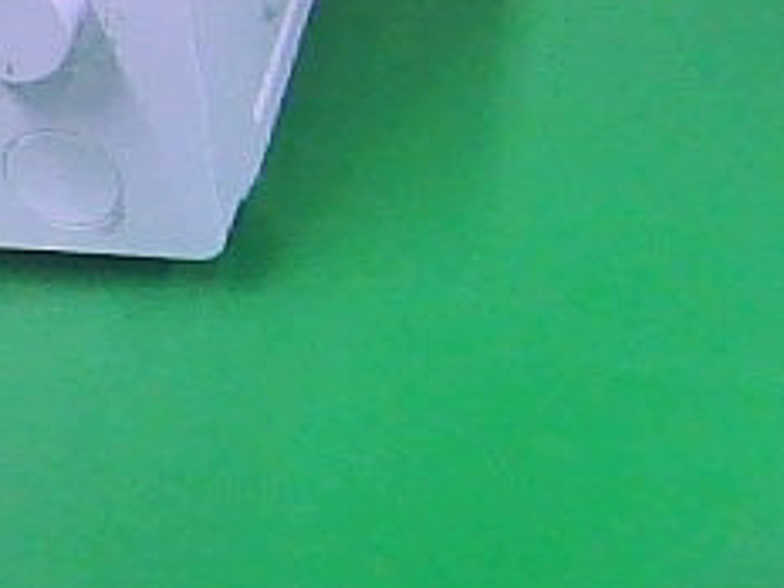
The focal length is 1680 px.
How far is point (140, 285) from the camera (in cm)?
53.8
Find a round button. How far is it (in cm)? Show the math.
Pixel: (65, 177)
Edge pixels: (8, 179), (119, 179)
Span in the image = 119 − 8 = 111 px
Physical span ≈ 3.4 cm
Distance = focal length × physical span / span in the image = 1680 × 3.4 / 111 = 51.5 cm
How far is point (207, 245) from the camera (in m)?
0.520
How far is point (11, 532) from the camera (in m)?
0.468
